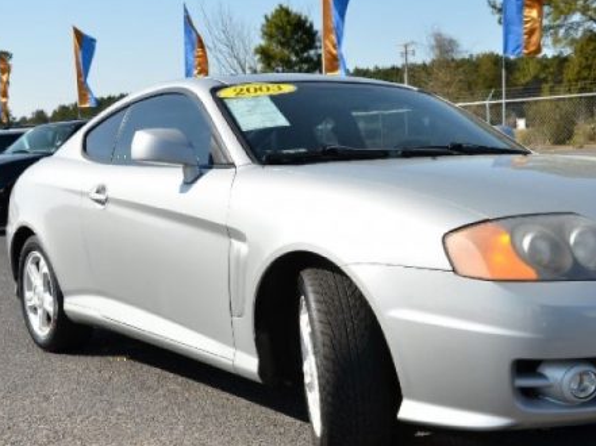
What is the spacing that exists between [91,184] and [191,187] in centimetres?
94

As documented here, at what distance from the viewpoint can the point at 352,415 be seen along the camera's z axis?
3278 mm

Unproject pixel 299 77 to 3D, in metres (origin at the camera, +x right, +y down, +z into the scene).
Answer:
(0.01, -0.65, 4.74)

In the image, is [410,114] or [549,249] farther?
[410,114]

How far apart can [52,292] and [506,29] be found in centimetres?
1693

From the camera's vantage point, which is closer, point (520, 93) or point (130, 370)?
point (130, 370)

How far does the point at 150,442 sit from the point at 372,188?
132 centimetres

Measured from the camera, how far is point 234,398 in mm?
4493

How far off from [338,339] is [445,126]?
166cm

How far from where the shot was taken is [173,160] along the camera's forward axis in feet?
13.7

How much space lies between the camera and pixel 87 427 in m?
4.16

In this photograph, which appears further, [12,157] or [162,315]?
[12,157]

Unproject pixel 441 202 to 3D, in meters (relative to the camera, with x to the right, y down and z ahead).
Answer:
(0.45, -0.07, 3.26)

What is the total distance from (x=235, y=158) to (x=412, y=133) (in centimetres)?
83

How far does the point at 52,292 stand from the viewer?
17.9ft

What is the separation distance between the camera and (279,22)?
56067mm

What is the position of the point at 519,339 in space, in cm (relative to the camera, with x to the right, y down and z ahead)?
(64, 34, 293)

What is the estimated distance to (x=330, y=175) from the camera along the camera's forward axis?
3.67 meters

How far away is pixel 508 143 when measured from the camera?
471 cm

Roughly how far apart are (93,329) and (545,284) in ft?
11.1

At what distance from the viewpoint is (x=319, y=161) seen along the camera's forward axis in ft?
13.2

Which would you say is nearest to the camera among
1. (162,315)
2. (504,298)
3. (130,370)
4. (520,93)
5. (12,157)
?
(504,298)

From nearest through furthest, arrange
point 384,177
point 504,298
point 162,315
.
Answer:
point 504,298
point 384,177
point 162,315
